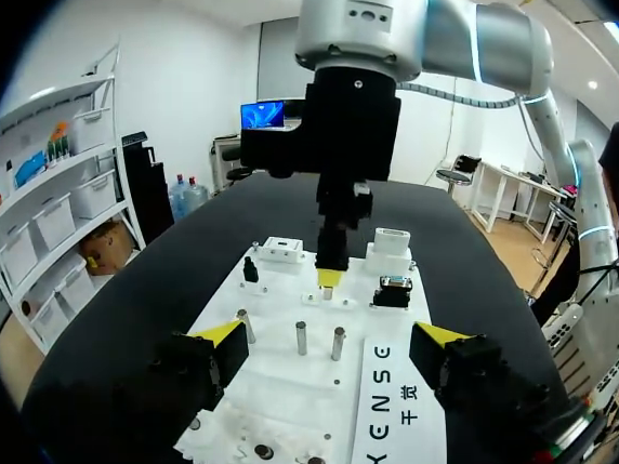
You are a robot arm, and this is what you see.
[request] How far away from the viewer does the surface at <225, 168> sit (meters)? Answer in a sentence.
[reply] I'd estimate 2.66 m.
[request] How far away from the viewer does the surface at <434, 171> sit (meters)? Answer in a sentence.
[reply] I'd estimate 2.60 m.
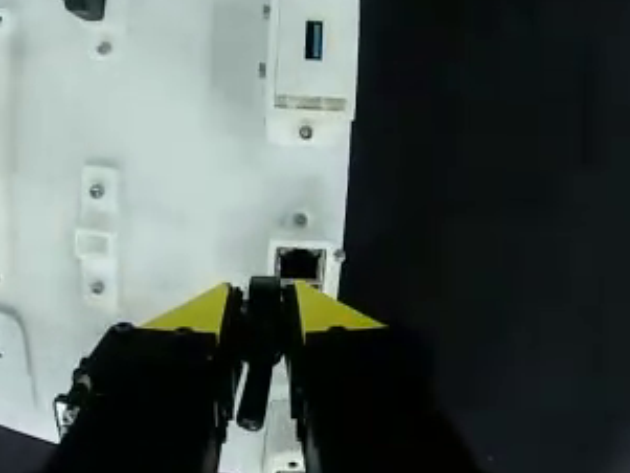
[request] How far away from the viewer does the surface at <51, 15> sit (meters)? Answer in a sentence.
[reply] I'd estimate 0.14 m.
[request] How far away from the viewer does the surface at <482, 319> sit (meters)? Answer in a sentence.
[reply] I'd estimate 0.19 m.
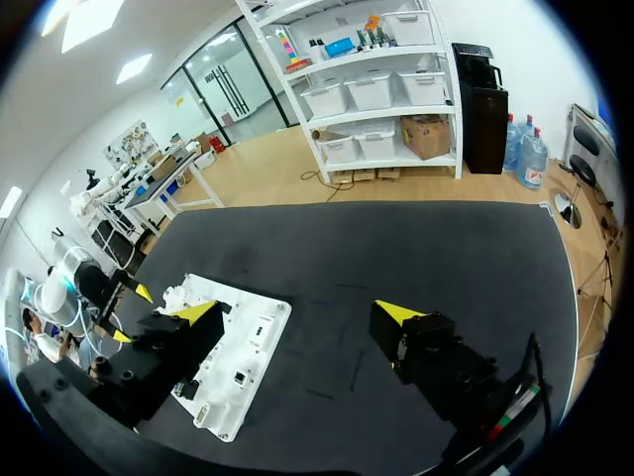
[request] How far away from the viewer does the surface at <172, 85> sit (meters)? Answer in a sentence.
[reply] I'd estimate 2.46 m.
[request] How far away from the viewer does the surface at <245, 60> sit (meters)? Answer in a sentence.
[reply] I'd estimate 2.15 m.
